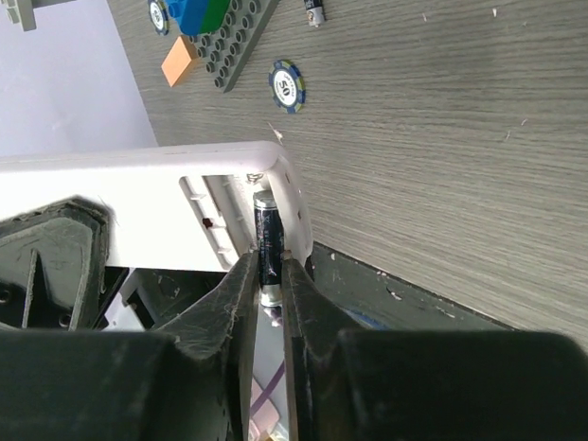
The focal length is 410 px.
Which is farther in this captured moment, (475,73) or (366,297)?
(366,297)

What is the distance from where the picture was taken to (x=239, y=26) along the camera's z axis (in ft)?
1.002

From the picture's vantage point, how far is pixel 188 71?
1.367ft

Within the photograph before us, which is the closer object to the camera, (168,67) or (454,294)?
(454,294)

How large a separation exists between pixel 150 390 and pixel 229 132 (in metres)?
0.396

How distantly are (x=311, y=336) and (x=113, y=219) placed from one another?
101 mm

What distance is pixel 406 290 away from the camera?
306mm

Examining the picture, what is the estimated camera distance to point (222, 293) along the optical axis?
4.07 inches

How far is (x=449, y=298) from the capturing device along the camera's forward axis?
27.6 centimetres

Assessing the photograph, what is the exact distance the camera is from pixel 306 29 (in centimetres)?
26.8

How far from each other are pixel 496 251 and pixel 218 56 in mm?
264

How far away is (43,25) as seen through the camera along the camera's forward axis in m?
0.529

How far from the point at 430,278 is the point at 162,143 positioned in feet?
1.461

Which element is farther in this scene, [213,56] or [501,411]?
[213,56]

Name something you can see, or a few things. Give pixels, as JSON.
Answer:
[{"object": "cut-off battery", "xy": [311, 5]}]

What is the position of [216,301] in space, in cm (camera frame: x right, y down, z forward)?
(-1.9, 1.9, 9.8)

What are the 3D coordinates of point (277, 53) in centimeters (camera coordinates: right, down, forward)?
(-1.2, -12.3, 30.1)

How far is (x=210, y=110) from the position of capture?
1.390ft
